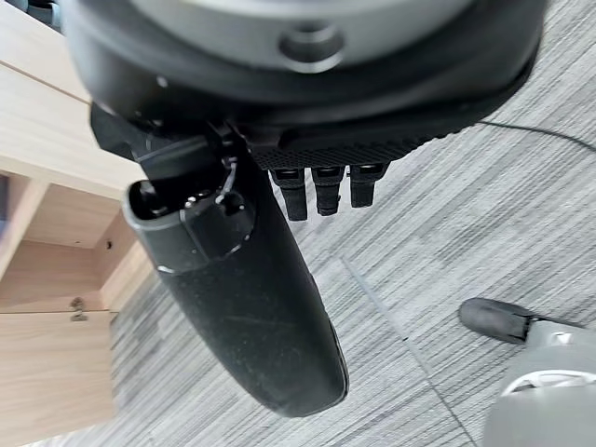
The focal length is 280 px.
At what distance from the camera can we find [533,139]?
21.08 inches

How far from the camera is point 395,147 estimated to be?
0.07 metres

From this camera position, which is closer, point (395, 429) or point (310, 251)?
point (395, 429)

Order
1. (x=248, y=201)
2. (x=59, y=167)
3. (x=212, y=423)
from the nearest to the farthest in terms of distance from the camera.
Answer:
(x=248, y=201) < (x=59, y=167) < (x=212, y=423)

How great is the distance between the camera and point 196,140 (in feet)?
0.21

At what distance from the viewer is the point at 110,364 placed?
1.13 meters

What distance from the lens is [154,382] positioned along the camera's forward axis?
106.5cm

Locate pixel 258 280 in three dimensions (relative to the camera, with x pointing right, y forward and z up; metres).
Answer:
(-0.011, 0.079, -0.014)

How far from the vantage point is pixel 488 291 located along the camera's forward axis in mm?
537

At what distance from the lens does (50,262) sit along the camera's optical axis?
1.12 m

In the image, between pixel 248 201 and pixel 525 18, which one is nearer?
pixel 525 18

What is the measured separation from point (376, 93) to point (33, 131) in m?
0.57

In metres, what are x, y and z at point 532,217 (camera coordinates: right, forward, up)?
(0.441, 0.518, 0.029)

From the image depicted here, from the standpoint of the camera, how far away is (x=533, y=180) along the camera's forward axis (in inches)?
20.70

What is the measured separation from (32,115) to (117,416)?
123.0 centimetres

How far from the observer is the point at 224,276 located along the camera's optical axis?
0.07 m

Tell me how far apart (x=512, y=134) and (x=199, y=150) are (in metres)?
0.69

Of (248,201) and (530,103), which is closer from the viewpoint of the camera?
(248,201)

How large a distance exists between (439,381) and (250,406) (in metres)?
0.52

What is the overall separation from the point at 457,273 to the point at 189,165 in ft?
2.05

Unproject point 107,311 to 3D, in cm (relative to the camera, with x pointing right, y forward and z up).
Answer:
(-80.8, 120.7, -33.8)

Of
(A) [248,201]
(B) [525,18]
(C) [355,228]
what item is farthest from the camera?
(C) [355,228]

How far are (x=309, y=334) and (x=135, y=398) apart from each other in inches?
53.57
